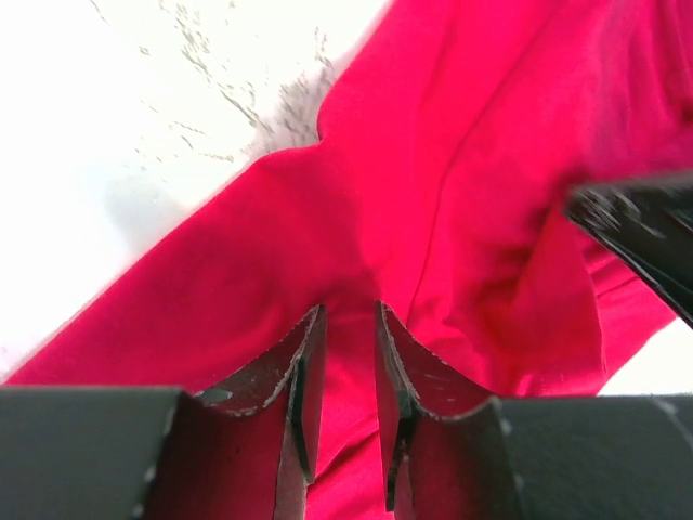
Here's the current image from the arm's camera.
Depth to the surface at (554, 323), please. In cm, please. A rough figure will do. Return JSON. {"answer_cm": 18}
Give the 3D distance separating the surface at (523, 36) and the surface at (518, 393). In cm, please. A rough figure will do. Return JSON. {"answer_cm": 14}
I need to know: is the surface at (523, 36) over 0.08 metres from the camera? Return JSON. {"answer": true}
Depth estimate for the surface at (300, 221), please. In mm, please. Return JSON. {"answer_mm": 137}
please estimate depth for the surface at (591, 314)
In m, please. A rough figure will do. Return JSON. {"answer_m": 0.17}
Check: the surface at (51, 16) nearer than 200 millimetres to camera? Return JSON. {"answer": true}
